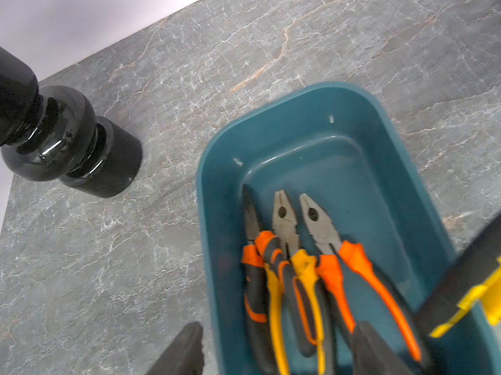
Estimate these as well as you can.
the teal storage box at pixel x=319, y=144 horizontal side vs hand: right
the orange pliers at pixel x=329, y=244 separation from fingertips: 14 centimeters
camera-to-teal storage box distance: 28 centimeters
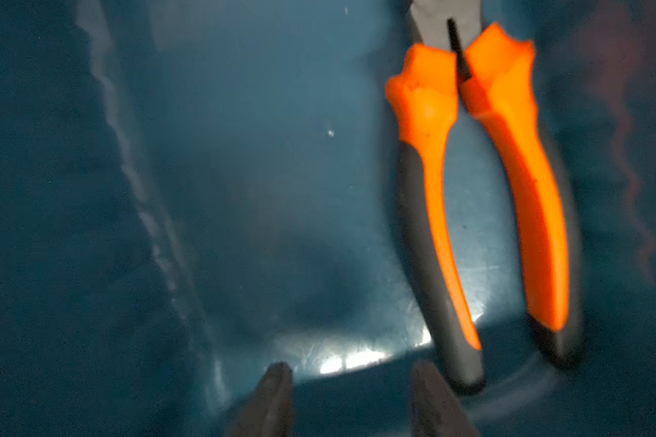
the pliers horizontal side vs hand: right
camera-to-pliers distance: 10 centimeters
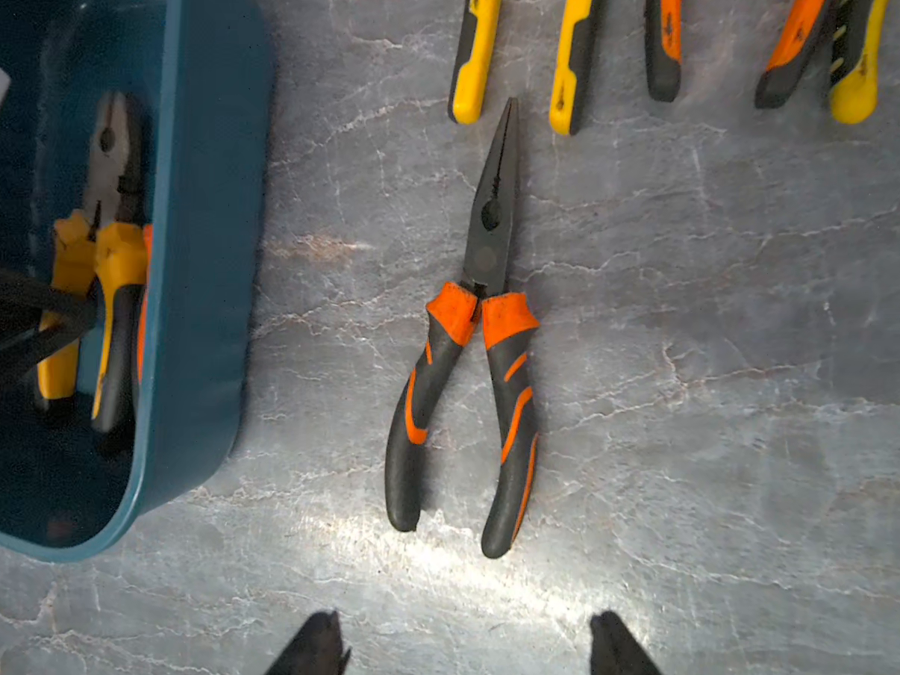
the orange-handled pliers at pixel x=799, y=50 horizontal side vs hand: right
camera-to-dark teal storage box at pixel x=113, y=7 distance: 25 centimeters
